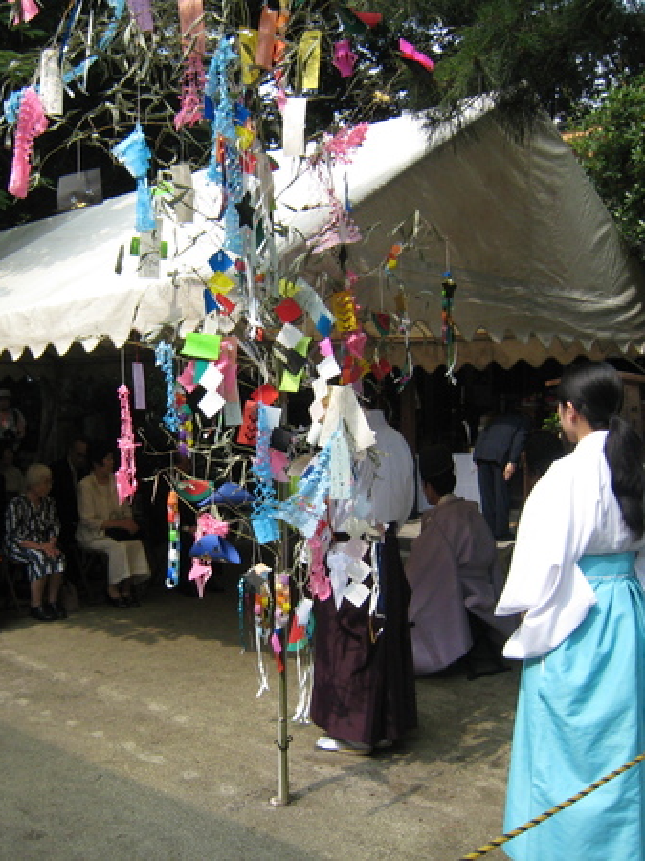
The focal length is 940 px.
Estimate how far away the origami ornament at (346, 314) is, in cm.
379.9
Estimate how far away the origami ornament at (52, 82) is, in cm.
400.4
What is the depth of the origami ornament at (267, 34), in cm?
346.9
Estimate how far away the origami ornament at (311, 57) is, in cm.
362.5
